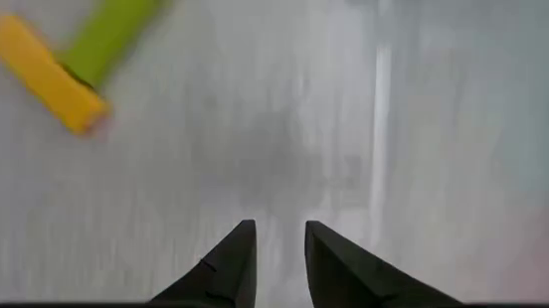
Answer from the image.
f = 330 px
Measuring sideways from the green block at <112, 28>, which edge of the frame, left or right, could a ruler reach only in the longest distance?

Right.

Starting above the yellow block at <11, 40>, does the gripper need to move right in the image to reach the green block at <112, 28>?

Yes.

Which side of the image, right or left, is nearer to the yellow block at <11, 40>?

Left.

